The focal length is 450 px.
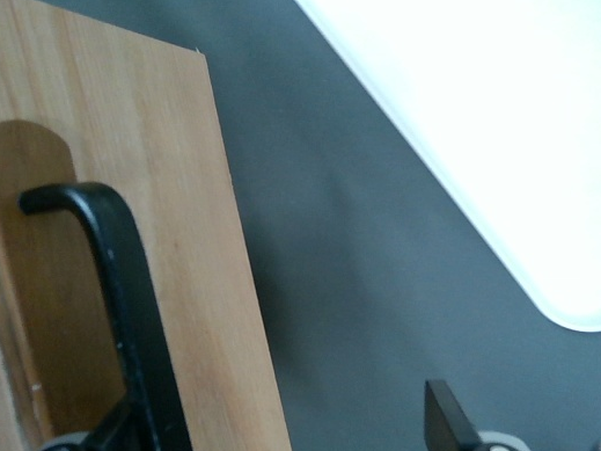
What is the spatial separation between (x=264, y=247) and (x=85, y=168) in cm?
26.4

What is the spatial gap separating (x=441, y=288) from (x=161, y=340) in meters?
0.274

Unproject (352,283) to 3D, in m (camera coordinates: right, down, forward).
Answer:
(0.046, 0.051, 0.387)

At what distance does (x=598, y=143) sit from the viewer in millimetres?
292

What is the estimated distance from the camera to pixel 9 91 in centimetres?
14.8

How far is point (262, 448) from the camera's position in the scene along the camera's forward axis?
21.4 cm

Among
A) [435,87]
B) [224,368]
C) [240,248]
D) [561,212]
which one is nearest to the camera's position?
[224,368]

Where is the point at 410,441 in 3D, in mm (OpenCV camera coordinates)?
(97, 190, 385)

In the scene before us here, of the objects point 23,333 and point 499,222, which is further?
point 499,222

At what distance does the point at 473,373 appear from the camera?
1.154ft

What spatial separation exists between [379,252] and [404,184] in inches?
2.36

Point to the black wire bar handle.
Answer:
[127,304]

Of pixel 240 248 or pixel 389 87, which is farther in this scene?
pixel 389 87

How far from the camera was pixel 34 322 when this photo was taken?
13.5 centimetres

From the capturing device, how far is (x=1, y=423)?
13.0 centimetres

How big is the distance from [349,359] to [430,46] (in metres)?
0.269

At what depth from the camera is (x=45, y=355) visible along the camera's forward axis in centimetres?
13.6

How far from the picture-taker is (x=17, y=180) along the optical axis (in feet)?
0.461
